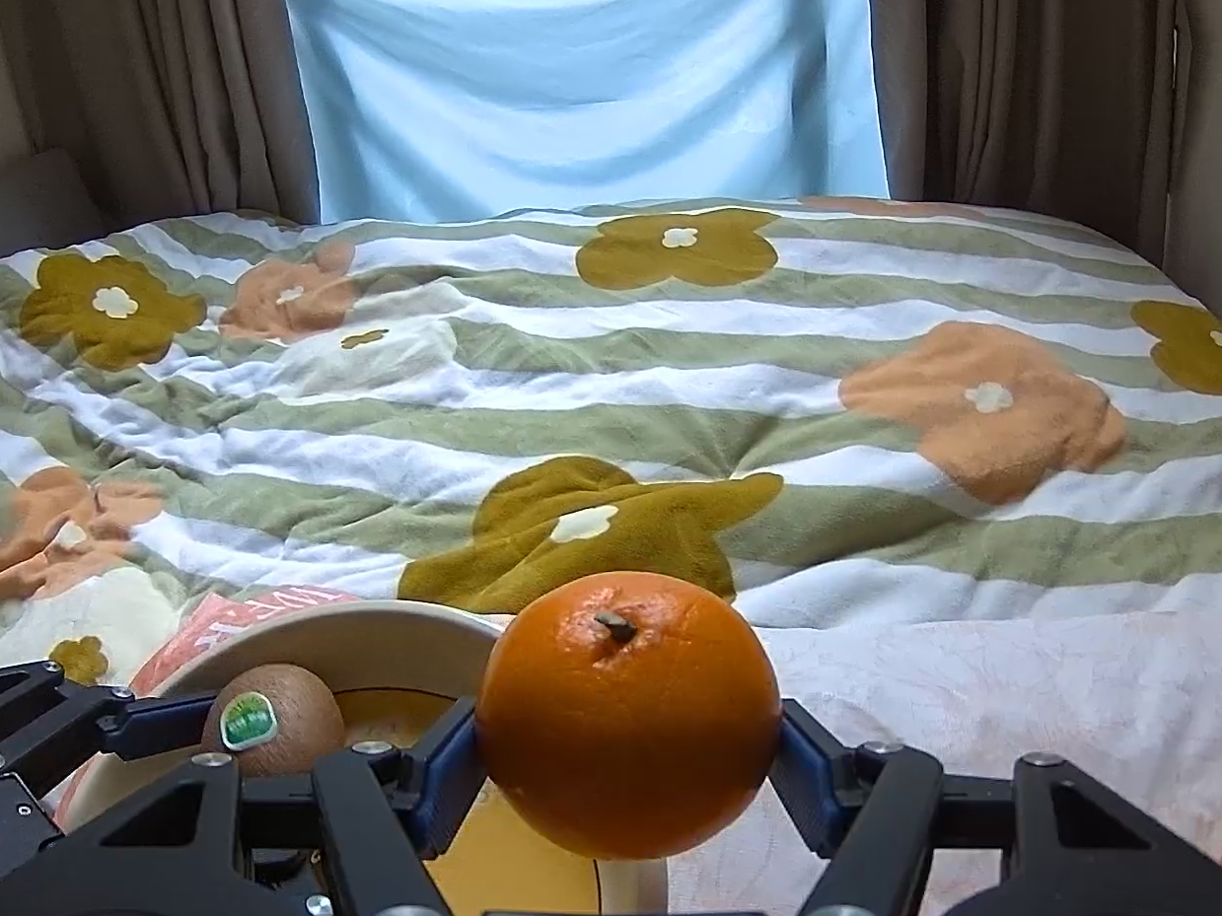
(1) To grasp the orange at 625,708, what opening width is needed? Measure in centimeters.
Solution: 5.1 cm.
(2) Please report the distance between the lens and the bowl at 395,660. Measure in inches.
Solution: 9.4 in.
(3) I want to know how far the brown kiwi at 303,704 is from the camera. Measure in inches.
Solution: 8.3 in.
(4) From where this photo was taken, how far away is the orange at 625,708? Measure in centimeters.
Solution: 11.2 cm.
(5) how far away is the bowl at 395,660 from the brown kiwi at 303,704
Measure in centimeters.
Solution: 3.8 cm.
